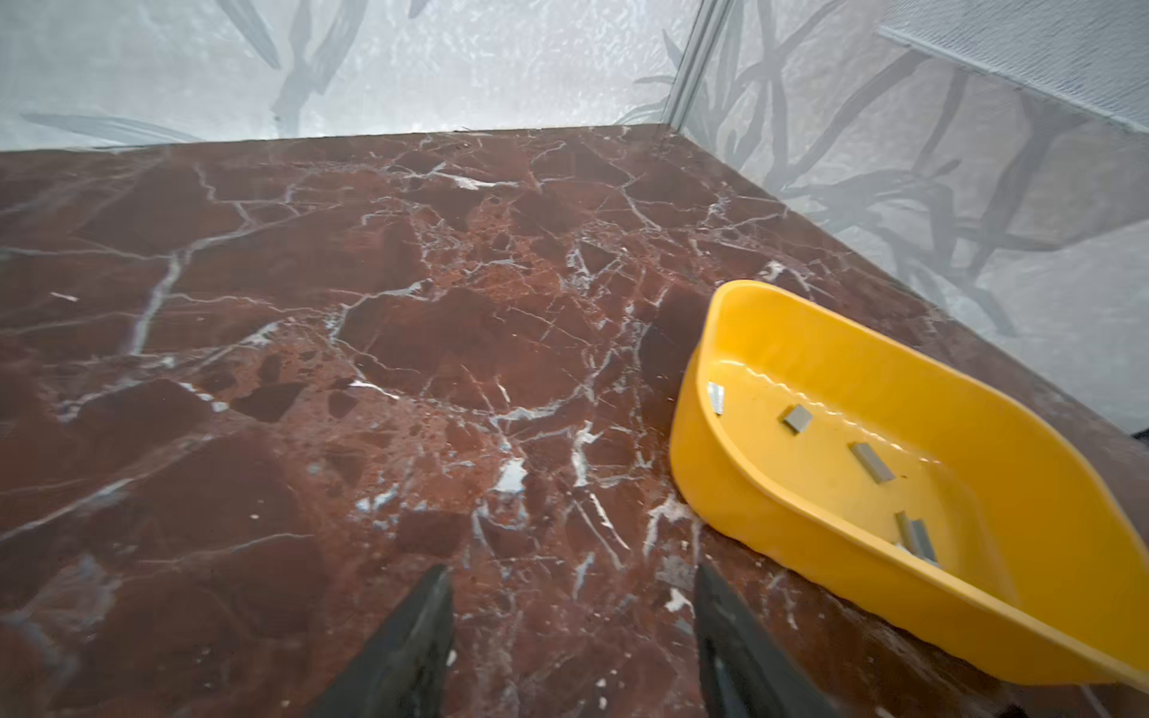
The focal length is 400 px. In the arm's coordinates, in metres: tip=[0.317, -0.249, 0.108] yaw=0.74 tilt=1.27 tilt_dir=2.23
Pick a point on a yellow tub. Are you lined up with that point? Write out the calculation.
Yellow tub: pixel (1031, 599)
Going straight down, the gripper lands at: (508, 676)
Offset right in the picture ~ 0.288 m
Offset up in the picture ~ 0.038 m
Picture right, in the arm's axes = (cos(yaw), sin(yaw)) = (cos(0.74), sin(0.74)) = (0.738, 0.674)
Picture up, in the arm's axes = (-sin(yaw), cos(yaw)) = (-0.674, 0.738)
Move = offset right * picture right + offset up * picture up = 0.288 * (0.738, 0.674) + 0.038 * (-0.674, 0.738) = (0.187, 0.222) m
New position = tip + move = (0.317, -0.249) + (0.187, 0.222) = (0.504, -0.027) m
Distance to move = sqrt(0.187**2 + 0.222**2) = 0.290 m
Lined up (within 0.02 m)? 0.290 >= 0.02, so no
